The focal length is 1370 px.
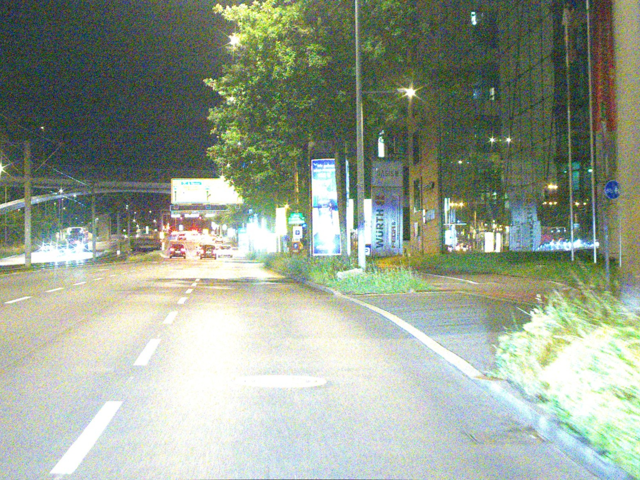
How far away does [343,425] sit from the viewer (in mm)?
10180

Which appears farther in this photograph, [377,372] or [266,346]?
[266,346]

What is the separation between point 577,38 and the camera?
134ft

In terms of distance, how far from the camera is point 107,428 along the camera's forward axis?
982cm

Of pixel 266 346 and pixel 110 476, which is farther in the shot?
pixel 266 346

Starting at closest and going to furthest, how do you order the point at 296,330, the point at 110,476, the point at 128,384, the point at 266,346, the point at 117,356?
1. the point at 110,476
2. the point at 128,384
3. the point at 117,356
4. the point at 266,346
5. the point at 296,330

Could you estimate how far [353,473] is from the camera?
26.8 feet

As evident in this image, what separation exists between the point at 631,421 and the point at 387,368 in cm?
613

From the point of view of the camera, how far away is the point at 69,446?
894 centimetres

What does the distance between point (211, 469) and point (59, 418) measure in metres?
2.20

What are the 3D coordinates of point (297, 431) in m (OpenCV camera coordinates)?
(-0.16, 1.35, 9.73)

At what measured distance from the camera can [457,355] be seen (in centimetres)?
1475

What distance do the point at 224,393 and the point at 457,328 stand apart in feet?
22.1

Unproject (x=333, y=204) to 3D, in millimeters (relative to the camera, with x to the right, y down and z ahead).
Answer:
(482, -1272, 49071)

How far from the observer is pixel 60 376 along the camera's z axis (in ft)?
42.3

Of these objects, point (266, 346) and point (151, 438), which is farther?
point (266, 346)

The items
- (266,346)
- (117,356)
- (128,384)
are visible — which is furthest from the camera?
(266,346)

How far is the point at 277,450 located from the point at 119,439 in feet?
3.66

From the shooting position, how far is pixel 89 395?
11.5m

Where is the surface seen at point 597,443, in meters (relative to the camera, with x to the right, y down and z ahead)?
(1.73, 1.26, 8.60)

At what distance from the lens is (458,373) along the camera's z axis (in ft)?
44.3

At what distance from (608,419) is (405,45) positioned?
33.8 m

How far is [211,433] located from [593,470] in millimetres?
2732
